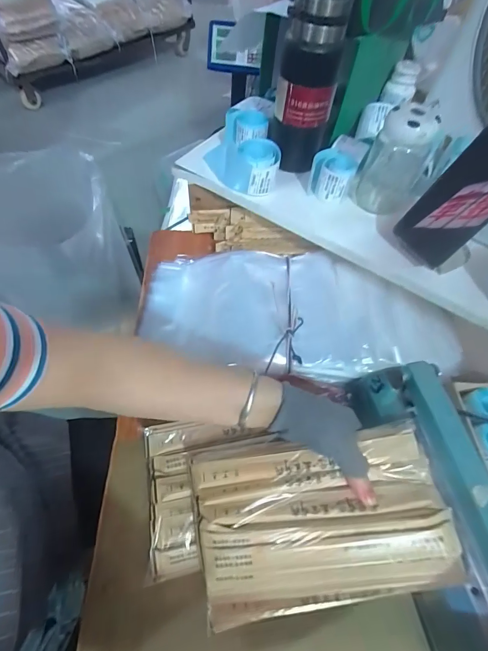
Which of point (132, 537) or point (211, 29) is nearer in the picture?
point (132, 537)

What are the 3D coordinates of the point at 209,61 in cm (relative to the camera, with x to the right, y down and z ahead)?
(-12.1, -91.8, 113.8)

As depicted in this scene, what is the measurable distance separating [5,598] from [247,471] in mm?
205

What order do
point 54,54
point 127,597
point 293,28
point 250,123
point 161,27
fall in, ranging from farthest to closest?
1. point 161,27
2. point 54,54
3. point 250,123
4. point 293,28
5. point 127,597

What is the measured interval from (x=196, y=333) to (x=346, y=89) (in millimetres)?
428

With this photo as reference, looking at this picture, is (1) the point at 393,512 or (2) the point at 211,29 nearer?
(1) the point at 393,512

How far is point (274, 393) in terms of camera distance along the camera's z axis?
338 mm

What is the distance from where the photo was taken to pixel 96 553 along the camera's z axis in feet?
1.239

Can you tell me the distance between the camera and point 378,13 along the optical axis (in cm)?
42.5

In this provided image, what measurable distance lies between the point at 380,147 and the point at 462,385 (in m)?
0.368

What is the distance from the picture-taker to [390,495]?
1.090 ft

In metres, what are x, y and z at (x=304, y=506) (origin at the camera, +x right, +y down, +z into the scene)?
(0.058, 0.174, 0.327)

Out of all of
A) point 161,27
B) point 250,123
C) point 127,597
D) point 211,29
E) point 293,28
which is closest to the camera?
point 127,597

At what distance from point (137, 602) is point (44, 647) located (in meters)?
0.111

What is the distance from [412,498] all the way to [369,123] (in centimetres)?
52.9

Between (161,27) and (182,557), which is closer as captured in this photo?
(182,557)

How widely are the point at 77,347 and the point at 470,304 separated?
0.456 meters

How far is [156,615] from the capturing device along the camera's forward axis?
34.1 cm

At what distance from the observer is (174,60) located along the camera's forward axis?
205.6 centimetres

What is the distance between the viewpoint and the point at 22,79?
1.576 meters

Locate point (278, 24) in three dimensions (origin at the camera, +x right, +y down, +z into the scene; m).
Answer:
(0.050, -0.439, 0.477)

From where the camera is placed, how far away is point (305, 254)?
528 millimetres

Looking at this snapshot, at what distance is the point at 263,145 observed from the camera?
0.491 m
